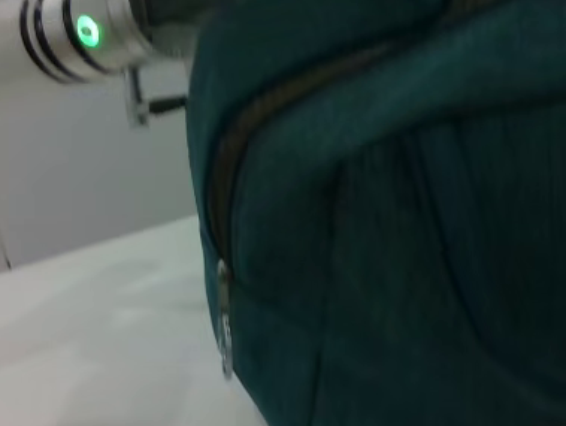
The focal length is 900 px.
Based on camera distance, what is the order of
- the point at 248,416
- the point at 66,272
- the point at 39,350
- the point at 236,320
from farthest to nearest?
the point at 66,272
the point at 39,350
the point at 248,416
the point at 236,320

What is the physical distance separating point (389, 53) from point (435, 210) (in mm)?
65

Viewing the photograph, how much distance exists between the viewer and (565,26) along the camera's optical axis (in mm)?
303

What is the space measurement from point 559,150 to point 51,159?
4.309ft

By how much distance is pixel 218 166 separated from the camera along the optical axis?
1.145 ft

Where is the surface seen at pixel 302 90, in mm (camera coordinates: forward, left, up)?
(334, -7, 45)

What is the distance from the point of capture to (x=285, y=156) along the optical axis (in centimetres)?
31.8

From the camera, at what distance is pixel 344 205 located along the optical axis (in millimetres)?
311

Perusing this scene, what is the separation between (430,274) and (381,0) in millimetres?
114

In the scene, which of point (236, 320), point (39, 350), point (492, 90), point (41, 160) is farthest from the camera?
point (41, 160)

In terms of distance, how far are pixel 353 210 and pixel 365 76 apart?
50 mm

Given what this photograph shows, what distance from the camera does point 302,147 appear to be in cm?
31.4

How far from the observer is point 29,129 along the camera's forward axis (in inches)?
59.00

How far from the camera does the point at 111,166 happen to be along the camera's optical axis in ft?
5.083

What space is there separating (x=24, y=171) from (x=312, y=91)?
126.7cm

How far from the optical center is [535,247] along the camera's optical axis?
1.027 feet

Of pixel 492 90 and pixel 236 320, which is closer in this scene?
pixel 492 90

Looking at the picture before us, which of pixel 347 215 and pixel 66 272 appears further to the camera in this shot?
pixel 66 272

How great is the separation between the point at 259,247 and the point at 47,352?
1.000ft

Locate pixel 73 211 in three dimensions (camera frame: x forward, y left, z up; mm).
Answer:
(1562, 350, 2)

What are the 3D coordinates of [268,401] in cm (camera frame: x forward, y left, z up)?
(37.3, 0.6, -7.8)

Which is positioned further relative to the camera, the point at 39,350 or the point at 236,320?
the point at 39,350

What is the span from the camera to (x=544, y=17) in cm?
30.7
